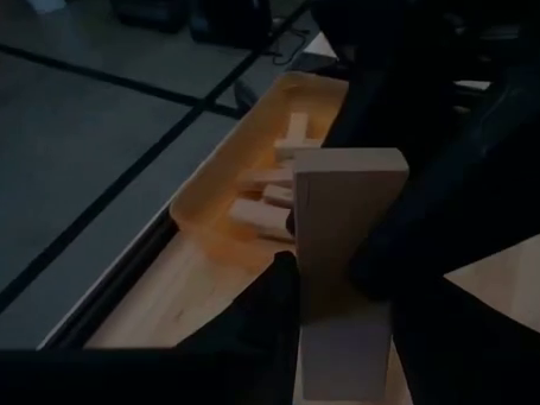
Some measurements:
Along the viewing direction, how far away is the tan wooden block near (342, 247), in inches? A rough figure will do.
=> approximately 4 inches
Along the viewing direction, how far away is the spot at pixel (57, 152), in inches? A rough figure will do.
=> approximately 78 inches
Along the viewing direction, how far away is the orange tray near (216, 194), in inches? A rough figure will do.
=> approximately 16 inches
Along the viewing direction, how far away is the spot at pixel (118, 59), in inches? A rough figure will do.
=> approximately 99 inches
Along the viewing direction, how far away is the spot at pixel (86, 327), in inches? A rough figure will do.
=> approximately 15 inches
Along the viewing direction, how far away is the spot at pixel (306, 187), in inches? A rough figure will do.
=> approximately 3 inches
